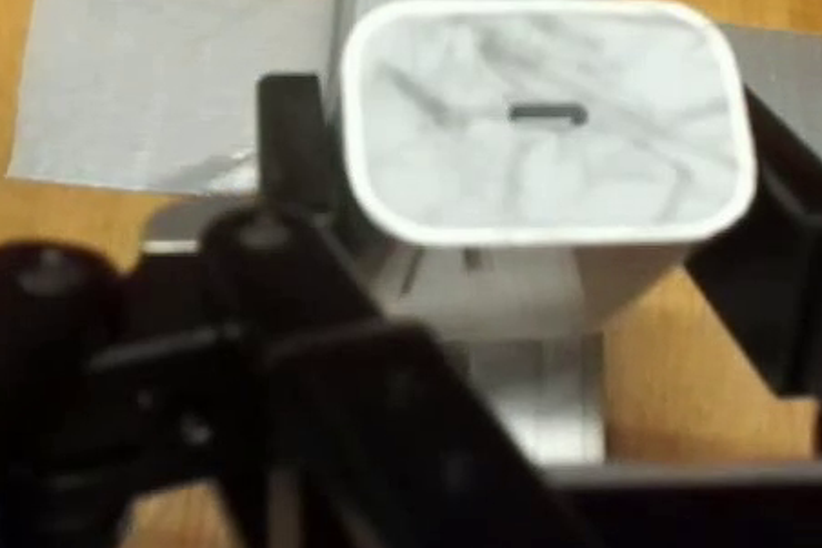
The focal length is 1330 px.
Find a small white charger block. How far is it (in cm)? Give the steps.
Position in the image: (544, 121)
Opposite edges: (345, 170), (752, 162)
Span in pixels = √((752 − 345)² + (170 − 162)²) = 407 px
Physical span ≈ 4.3 cm
Distance from the camera = focal length × physical span / span in pixels = 1330 × 4.3 / 407 = 14.1 cm
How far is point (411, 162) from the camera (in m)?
0.141
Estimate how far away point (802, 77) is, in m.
0.245
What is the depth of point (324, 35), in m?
0.245
